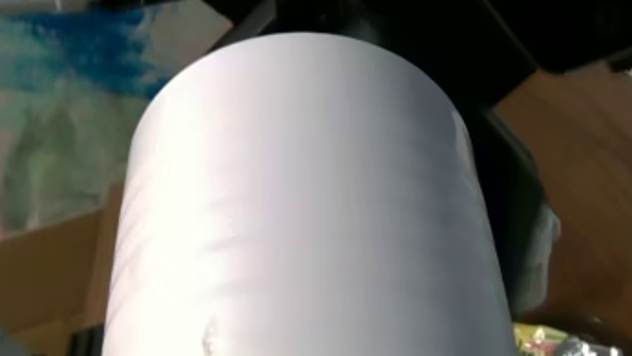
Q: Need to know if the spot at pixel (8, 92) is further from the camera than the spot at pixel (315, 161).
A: yes
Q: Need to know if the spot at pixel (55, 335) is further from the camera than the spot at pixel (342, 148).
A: yes
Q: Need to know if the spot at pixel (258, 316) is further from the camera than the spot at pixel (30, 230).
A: no
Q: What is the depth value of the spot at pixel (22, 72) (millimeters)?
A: 905 millimetres
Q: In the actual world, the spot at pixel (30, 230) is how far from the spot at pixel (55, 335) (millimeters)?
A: 277 millimetres
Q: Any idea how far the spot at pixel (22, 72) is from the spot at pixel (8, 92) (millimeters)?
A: 41 millimetres
